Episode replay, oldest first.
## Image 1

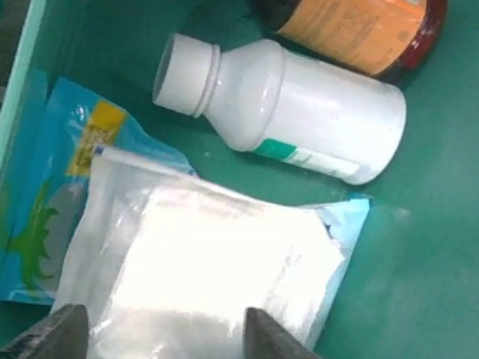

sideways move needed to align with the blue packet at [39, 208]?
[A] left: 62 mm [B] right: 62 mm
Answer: [A] left: 62 mm
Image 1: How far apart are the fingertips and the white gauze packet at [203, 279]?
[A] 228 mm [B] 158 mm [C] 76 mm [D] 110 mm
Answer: [C] 76 mm
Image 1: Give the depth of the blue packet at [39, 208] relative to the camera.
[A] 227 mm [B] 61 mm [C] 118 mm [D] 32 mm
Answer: [A] 227 mm
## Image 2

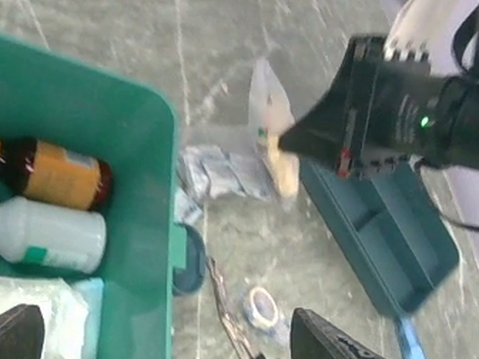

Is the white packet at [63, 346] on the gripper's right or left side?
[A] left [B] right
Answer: [A] left
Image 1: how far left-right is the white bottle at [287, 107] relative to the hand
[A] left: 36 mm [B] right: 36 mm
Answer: [B] right: 36 mm
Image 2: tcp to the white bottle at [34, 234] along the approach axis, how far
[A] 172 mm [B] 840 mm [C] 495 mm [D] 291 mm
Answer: [A] 172 mm
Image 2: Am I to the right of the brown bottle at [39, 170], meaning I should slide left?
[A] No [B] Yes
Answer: [B] Yes
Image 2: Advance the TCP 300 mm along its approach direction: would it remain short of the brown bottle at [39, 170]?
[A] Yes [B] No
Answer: [B] No
